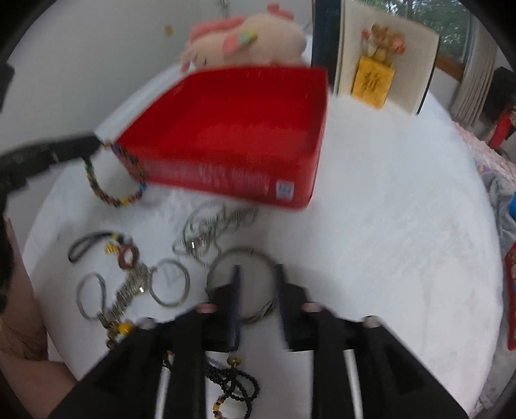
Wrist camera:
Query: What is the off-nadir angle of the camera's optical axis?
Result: Roughly 32 degrees.
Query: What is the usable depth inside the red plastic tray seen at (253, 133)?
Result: Roughly 65 millimeters.
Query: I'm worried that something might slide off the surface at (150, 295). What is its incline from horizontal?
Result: Roughly 0 degrees.
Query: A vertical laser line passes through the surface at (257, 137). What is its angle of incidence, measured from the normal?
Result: Roughly 0 degrees.
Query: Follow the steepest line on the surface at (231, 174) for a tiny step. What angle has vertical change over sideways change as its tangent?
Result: Roughly 89 degrees.
